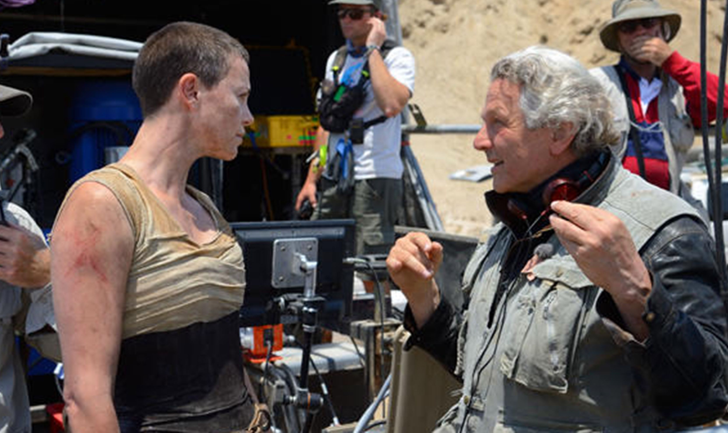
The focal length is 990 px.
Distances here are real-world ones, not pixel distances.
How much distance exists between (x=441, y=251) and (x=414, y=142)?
2115 centimetres

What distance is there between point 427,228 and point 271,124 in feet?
5.13

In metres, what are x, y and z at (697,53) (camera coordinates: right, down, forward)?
(8.69, -4.24, 25.83)

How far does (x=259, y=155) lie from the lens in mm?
7918

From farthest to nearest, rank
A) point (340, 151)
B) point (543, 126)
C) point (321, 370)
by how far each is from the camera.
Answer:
1. point (340, 151)
2. point (321, 370)
3. point (543, 126)

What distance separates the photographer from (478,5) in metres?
27.9

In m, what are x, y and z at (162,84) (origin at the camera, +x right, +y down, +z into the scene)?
(-0.50, -0.33, 2.48)

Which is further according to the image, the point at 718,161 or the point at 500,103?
the point at 500,103

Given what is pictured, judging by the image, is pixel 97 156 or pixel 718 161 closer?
pixel 718 161

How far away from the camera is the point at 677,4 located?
92.8ft

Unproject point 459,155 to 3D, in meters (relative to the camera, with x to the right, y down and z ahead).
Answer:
(2.27, -1.47, 23.70)

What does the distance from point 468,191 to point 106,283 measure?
19.2 m

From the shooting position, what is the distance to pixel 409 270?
2.85m

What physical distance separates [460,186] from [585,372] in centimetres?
1905

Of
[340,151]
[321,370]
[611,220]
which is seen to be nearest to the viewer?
[611,220]

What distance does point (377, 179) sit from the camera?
6.27 m

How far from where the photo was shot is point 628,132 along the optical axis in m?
5.01

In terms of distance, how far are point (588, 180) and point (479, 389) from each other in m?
0.63

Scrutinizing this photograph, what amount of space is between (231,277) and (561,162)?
3.05 ft

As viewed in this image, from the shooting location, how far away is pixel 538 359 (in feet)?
8.02

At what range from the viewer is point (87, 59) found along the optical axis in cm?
520

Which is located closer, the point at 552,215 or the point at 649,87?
the point at 552,215

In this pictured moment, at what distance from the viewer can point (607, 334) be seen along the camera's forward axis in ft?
7.86
